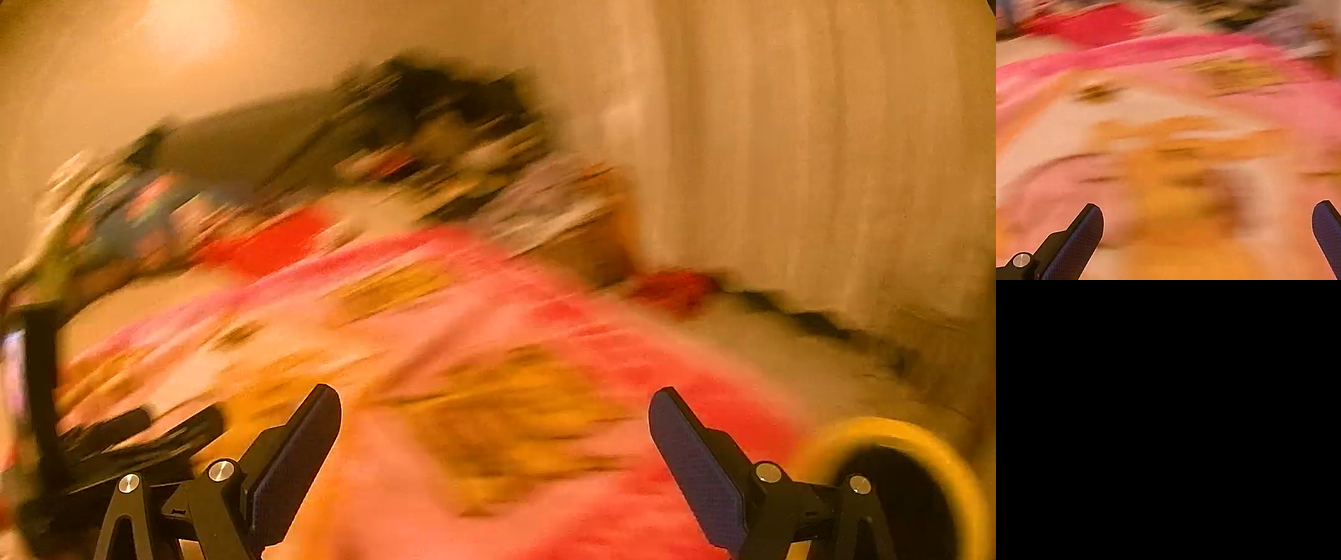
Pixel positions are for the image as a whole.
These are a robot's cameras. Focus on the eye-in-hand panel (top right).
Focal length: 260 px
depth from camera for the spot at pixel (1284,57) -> Estimated at 573 mm.
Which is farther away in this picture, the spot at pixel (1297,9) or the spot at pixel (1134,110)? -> The spot at pixel (1297,9) is further.
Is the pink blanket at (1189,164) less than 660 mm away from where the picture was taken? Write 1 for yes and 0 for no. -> 1
